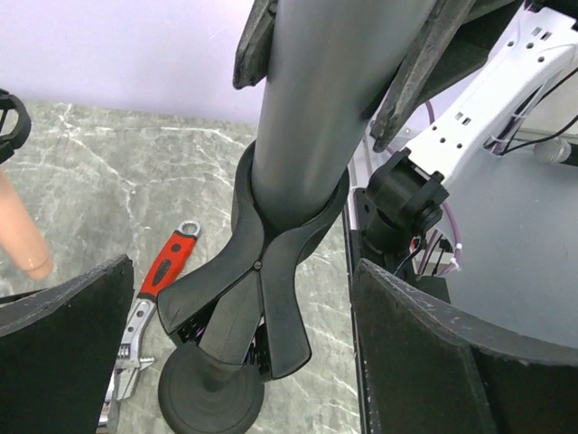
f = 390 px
**Give me the range from the camera to the spot at pixel (176, 390). [cm]**
39.1

**So how far away from us is the spot at pixel (141, 226) in this picture (cm)?**
52.9

**The spot at pixel (393, 256) to the spot at pixel (105, 124), how far (cm)?**
52.0

**How long would a straight line from the spot at pixel (290, 332) to the spot at pixel (174, 269) be (cm)?**
38.8

**depth of the spot at pixel (105, 124)
[cm]**
65.3

**I'd like the distance from the camera to the spot at pixel (290, 332). [cm]**
11.8

**Find the depth of the spot at pixel (174, 269). [cm]**
47.8

**Which of the spot at pixel (393, 256) and the spot at pixel (5, 204) is the camera farther from?**
spot at pixel (393, 256)

